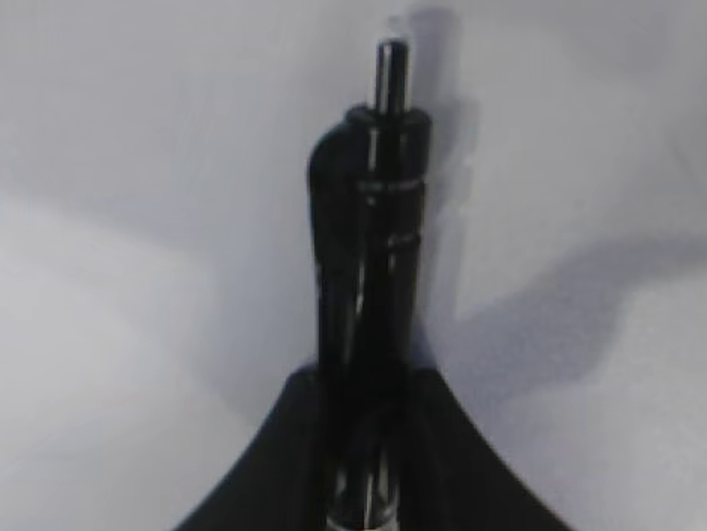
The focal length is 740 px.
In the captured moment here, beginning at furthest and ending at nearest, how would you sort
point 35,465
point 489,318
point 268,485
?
point 35,465
point 489,318
point 268,485

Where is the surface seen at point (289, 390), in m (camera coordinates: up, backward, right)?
(-0.018, -0.109, -0.009)

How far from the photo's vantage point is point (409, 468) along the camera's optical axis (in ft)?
0.332

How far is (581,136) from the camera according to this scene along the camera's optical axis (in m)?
0.098

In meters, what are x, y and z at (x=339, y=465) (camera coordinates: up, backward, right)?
(-0.030, -0.111, -0.002)

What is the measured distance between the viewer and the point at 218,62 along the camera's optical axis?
0.097 m

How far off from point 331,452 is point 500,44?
63 mm

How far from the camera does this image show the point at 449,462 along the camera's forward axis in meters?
0.089

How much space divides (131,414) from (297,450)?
45 mm

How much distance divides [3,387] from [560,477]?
0.093 m

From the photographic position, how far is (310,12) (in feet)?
0.307

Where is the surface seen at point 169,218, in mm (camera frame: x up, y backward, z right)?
(7, -108, -27)

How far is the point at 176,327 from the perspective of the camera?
11.7 cm

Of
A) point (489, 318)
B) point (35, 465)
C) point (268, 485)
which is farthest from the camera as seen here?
point (35, 465)

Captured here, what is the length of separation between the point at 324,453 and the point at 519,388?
0.033 meters

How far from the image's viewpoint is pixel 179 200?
107 mm

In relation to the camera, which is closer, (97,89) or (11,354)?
(97,89)

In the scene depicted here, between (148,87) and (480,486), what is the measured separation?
2.61 inches

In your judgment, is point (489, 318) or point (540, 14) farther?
point (489, 318)

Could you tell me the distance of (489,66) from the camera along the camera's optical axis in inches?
3.72

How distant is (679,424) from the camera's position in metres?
0.117

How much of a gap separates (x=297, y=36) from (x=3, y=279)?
60 mm

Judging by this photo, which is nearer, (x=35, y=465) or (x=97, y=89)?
(x=97, y=89)
